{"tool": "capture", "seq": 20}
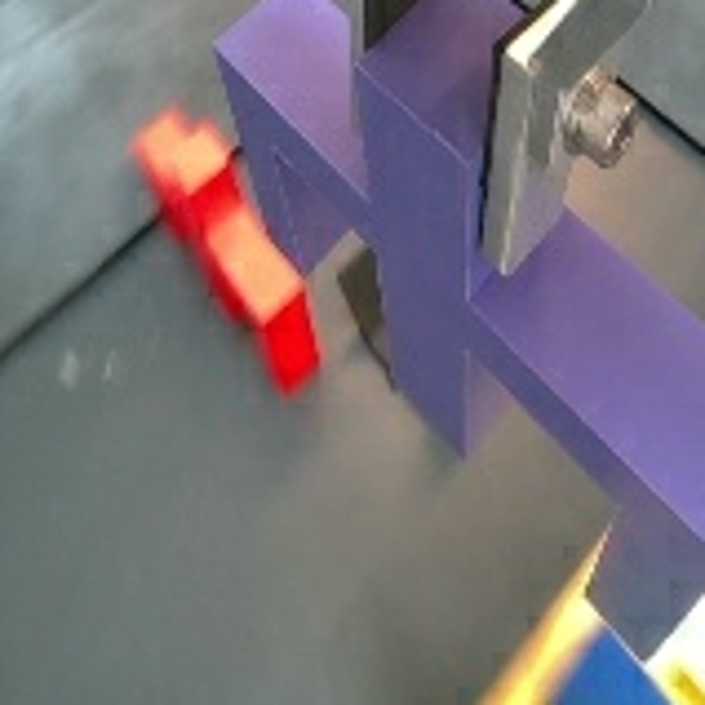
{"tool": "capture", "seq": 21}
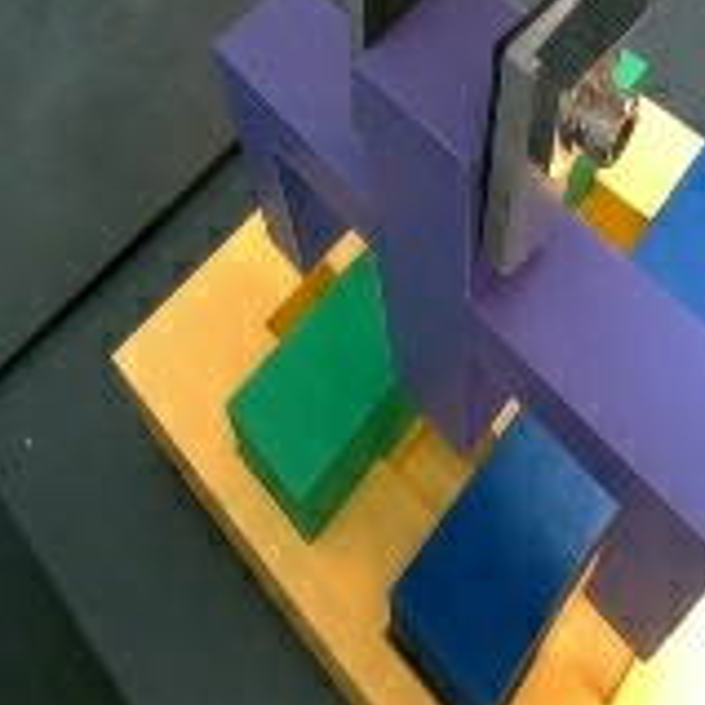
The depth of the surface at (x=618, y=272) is 14.9 cm.
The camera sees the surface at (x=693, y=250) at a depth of 24.1 cm.
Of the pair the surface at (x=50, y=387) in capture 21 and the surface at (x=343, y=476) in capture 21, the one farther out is the surface at (x=50, y=387) in capture 21.
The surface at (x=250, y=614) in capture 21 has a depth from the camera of 28.5 cm.
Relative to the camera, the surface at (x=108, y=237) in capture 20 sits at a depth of 51.5 cm.
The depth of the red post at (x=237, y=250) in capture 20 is 42.4 cm.
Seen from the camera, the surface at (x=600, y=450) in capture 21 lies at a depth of 13.9 cm.
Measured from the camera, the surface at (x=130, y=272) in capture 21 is 36.2 cm away.
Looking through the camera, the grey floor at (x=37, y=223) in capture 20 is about 49.5 cm away.
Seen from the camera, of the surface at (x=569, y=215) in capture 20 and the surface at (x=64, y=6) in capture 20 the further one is the surface at (x=64, y=6) in capture 20.
